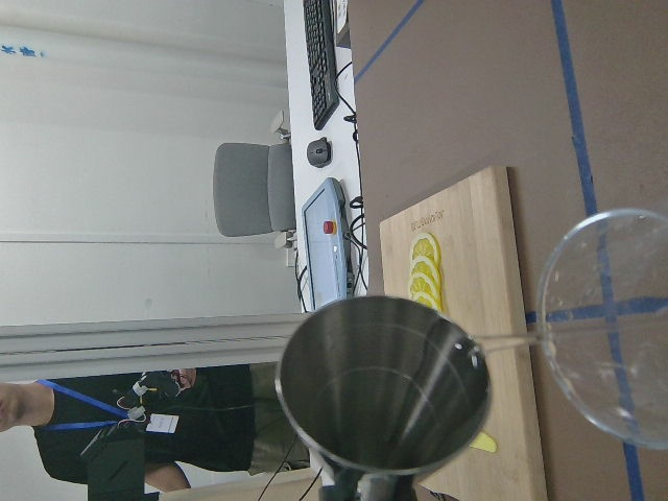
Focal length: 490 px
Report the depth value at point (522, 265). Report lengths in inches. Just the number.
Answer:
17.3
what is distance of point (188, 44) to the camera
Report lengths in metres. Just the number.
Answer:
2.439
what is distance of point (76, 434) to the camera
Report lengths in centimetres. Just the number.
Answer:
132.9
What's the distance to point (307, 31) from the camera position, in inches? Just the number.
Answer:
51.3
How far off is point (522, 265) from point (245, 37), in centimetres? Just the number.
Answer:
244.1
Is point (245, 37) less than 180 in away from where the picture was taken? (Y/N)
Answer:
Y
